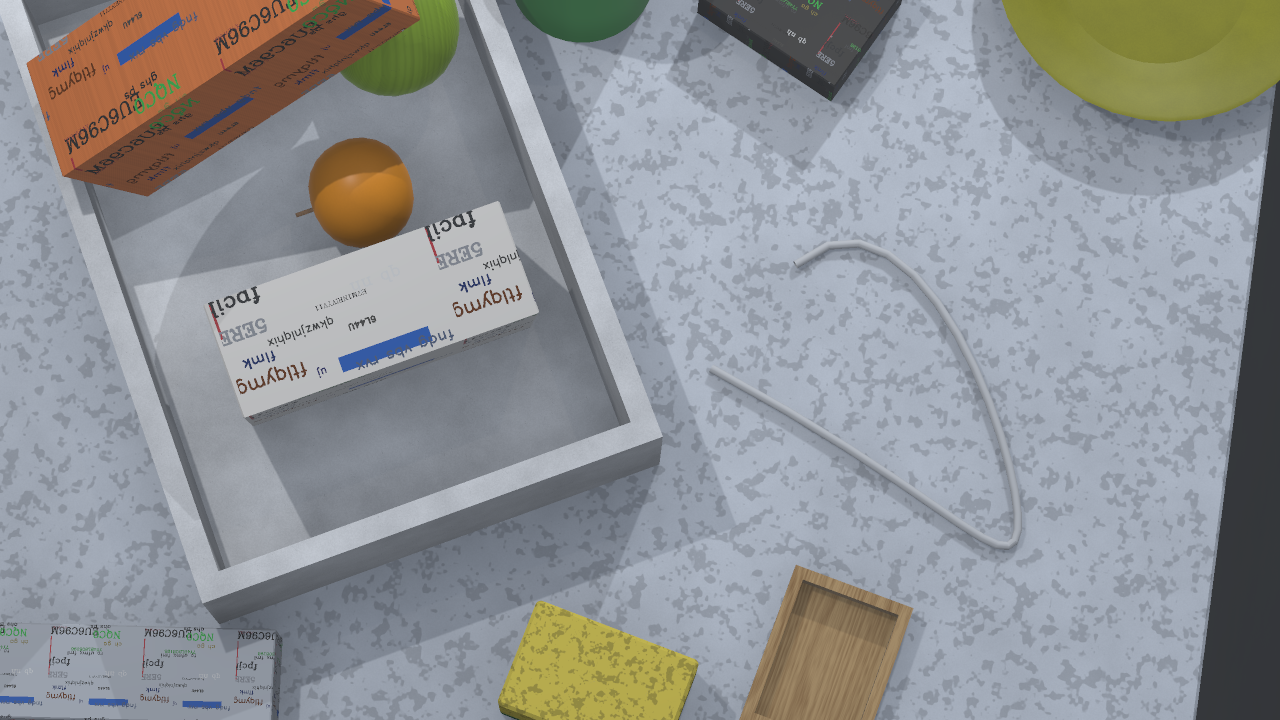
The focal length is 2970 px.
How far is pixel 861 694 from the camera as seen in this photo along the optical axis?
5.368ft

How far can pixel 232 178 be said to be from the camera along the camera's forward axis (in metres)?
1.699

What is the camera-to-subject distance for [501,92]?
5.445ft

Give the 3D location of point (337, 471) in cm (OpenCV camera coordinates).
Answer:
(-16.9, 6.2, 166.0)

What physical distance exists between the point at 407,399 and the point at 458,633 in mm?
135

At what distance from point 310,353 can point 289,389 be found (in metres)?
0.022

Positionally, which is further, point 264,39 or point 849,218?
point 849,218

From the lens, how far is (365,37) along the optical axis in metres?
1.560

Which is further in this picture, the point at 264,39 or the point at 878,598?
the point at 878,598

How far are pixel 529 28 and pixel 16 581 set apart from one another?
430 mm

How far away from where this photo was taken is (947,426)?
167.5 cm

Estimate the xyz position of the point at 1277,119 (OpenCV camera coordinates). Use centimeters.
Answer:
(45.6, -17.2, 212.6)

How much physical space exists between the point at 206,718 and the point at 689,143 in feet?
1.403

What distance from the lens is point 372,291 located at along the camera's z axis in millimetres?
1577

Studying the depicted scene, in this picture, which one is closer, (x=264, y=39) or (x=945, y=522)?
(x=264, y=39)

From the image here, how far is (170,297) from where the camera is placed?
66.20 inches

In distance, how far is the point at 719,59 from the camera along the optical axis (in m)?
1.724
